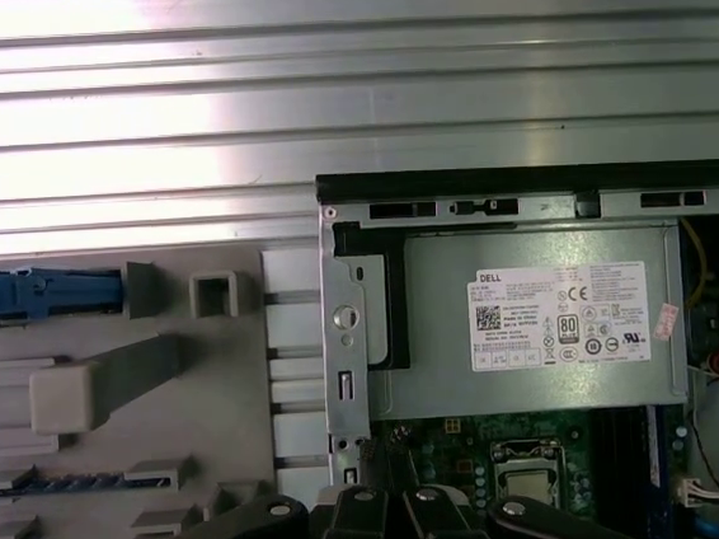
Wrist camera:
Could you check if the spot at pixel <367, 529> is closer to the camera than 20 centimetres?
Yes.
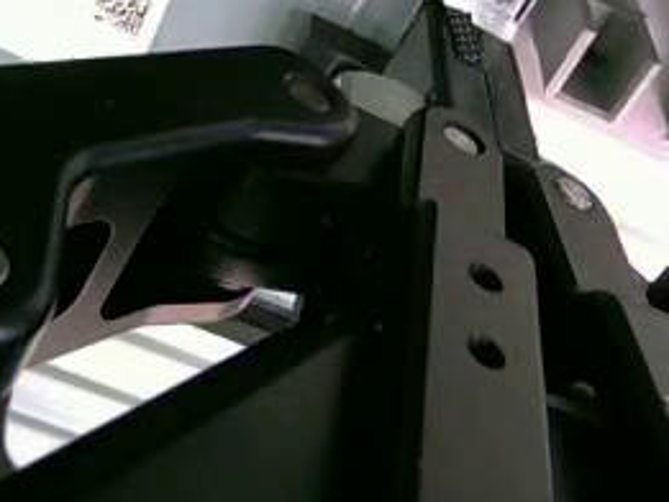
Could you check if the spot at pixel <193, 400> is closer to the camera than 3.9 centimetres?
No.
